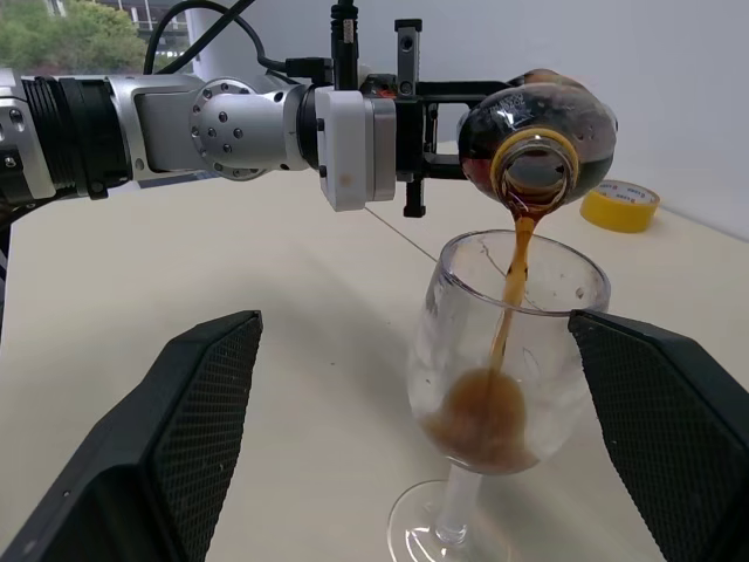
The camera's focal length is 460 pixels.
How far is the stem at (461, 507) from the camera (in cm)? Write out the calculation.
Actual size ≈ 1.5 cm
Edges: (443, 502), (472, 510)
Size in the image = √((472 − 443)² + (510 − 502)²) = 30 px
Distance = focal length × actual size ÷ size in the image = 460 × 1.5 ÷ 30 = 23.0 cm
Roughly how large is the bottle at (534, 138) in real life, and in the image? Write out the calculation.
Actual size ≈ 5.0 cm
Edges: (501, 92), (578, 198)
Size in the image = √((578 − 501)² + (198 − 92)²) = 131 px
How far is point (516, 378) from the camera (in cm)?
16.4
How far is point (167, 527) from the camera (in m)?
0.061
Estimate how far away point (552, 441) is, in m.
0.183
